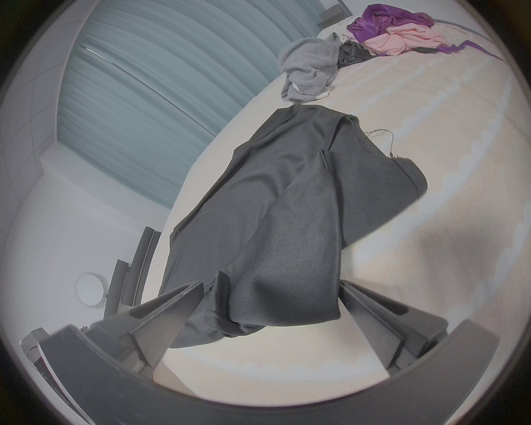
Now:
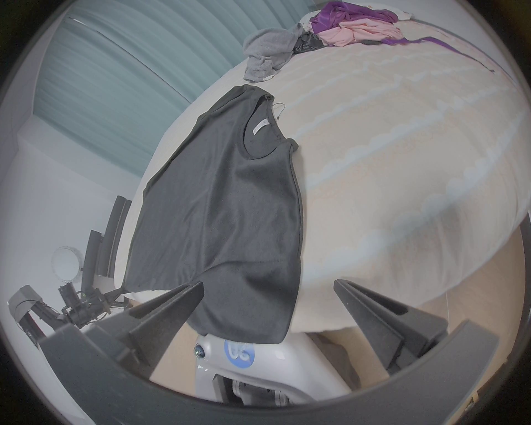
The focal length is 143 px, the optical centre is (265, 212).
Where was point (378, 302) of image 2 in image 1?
on the gripper
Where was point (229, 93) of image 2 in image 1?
[274, 118]
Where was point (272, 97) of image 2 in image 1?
[356, 119]
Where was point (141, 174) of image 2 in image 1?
[170, 206]
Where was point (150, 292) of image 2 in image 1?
[191, 383]
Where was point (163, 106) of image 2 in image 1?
[187, 139]
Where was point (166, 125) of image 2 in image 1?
[191, 157]
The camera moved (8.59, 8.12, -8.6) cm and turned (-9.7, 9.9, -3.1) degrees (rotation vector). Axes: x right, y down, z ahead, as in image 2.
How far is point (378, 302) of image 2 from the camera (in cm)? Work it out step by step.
Match in image 1: it moves with the camera, so can't triangulate
Depth ≈ 5.3 cm
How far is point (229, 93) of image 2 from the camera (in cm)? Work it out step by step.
Match in image 1: (274, 118)
Lens distortion: too large to triangulate
Depth ≈ 31.6 cm
